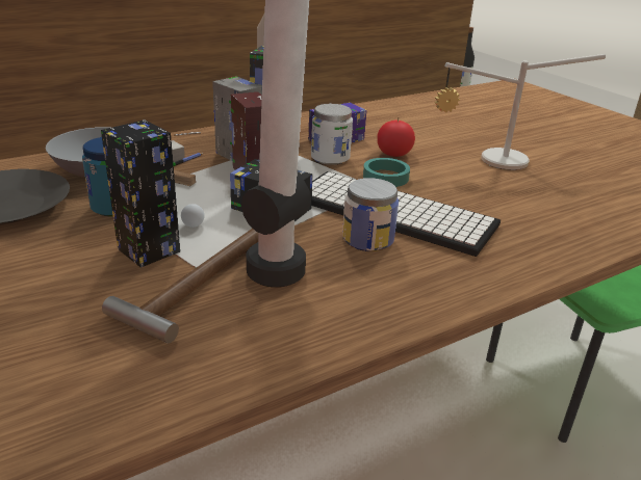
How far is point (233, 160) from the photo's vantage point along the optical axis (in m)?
1.247

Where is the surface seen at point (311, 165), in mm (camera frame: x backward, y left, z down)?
(-1290, 19, -158)

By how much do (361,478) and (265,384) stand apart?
45.16 inches

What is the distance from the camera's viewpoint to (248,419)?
27.21 inches

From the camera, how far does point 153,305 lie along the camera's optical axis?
0.804m

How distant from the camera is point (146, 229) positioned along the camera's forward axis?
2.961 ft

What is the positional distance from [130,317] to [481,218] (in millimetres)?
619

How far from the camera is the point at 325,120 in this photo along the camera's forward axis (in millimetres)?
1249

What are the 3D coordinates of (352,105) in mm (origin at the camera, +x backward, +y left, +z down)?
(-1427, -74, -317)

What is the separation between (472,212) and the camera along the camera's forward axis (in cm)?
109.6

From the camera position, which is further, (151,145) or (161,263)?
(161,263)

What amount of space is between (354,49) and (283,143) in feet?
3.930

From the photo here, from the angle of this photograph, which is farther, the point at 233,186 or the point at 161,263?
the point at 233,186

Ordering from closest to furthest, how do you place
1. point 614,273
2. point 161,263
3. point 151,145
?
point 151,145 → point 161,263 → point 614,273

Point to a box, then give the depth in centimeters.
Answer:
[142, 190], 87.1 centimeters

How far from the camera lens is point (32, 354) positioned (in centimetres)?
75.0

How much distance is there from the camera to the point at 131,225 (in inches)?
35.29

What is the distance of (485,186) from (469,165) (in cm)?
10.6

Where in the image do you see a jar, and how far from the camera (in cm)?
(370, 214), 95.8 cm

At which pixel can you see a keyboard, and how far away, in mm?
[416,216], 1075 mm
